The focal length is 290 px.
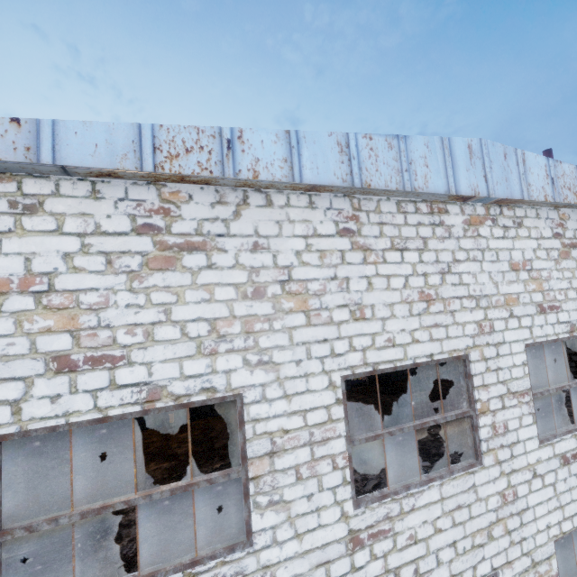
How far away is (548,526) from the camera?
590cm

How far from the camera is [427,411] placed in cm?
1127

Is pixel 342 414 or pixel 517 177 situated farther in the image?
pixel 517 177

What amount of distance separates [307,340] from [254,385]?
42.0 inches

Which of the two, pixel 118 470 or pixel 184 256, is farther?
pixel 118 470

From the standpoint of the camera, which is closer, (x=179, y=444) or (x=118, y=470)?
(x=118, y=470)

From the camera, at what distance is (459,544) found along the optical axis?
16.9ft

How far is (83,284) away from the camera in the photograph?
3.69 meters

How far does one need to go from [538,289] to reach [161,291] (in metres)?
7.88

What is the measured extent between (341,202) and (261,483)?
462 cm

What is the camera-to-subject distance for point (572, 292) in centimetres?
695

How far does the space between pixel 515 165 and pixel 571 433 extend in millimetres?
6094

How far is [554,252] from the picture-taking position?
6.90 meters

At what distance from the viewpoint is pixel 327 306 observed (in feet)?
15.7

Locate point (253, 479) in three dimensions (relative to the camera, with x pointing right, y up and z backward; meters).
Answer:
(-0.50, -2.72, -4.12)

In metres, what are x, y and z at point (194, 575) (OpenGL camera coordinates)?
(-1.23, -3.74, -3.76)

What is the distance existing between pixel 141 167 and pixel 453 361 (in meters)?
19.1

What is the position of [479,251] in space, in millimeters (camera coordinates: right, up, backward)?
(4015, 788, -6074)

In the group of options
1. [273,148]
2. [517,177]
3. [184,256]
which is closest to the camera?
[184,256]

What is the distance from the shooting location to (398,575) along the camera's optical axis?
4699 millimetres

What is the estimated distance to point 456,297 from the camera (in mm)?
5734

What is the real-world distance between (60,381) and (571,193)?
10611 millimetres

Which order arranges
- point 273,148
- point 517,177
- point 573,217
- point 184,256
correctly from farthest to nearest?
1. point 573,217
2. point 517,177
3. point 273,148
4. point 184,256
